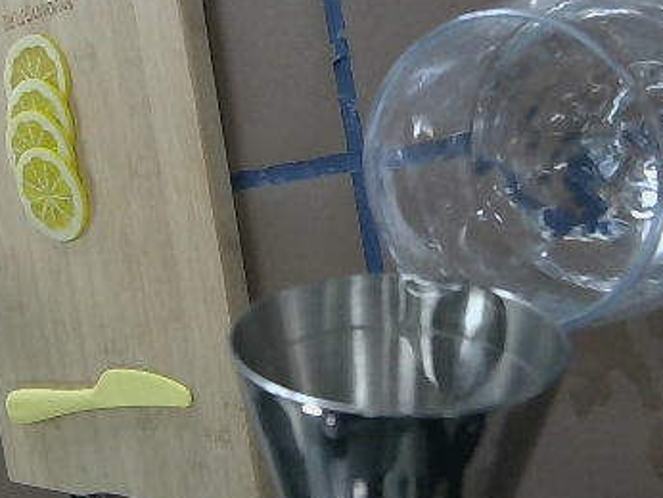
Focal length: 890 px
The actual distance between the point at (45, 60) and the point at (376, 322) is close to 16 inches.
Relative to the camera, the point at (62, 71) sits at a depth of 20 inches.
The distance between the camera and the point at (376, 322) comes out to 7 inches.
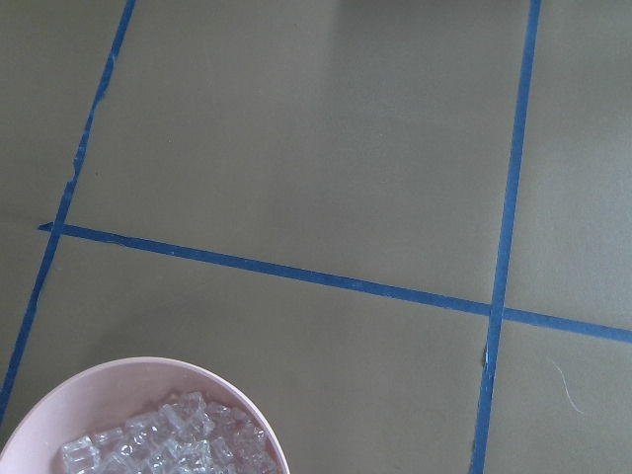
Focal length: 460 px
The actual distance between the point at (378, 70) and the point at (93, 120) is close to 11 inches.
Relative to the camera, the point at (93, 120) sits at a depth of 17 inches.
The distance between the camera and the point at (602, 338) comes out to 15 inches.
